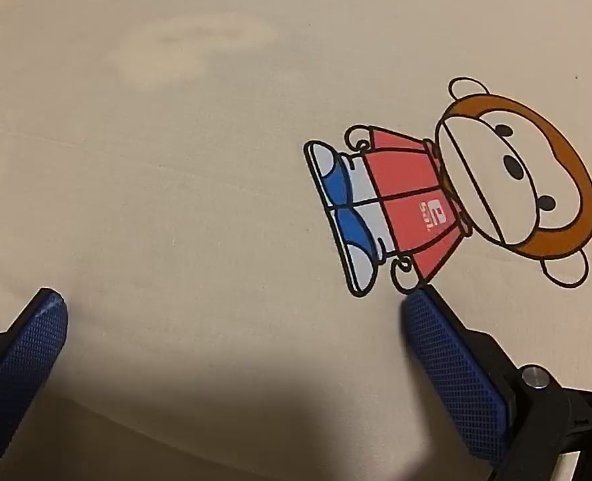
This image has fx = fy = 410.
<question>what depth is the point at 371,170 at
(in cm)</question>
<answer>13.0 cm</answer>
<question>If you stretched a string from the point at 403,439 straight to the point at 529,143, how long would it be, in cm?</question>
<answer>12.1 cm</answer>
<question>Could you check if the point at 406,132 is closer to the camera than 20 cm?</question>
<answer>Yes</answer>
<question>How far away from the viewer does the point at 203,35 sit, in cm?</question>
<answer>15.9 cm</answer>
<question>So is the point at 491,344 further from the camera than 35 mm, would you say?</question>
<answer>Yes</answer>
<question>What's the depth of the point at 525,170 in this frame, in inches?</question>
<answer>5.4 in</answer>
